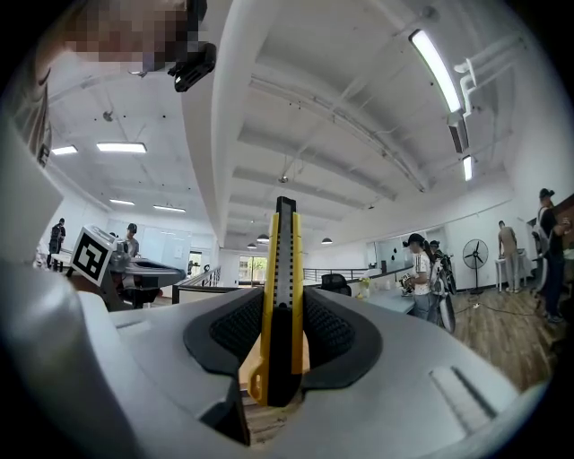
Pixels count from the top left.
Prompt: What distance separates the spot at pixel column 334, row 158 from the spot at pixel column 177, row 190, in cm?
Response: 533.6 cm

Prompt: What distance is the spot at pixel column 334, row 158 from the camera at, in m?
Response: 3.042 m

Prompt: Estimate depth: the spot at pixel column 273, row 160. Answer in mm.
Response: 3238 mm

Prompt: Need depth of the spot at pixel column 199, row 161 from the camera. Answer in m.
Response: 1.150 m

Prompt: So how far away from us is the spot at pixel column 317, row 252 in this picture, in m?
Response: 7.111 m

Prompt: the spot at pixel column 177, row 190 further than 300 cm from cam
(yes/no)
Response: yes

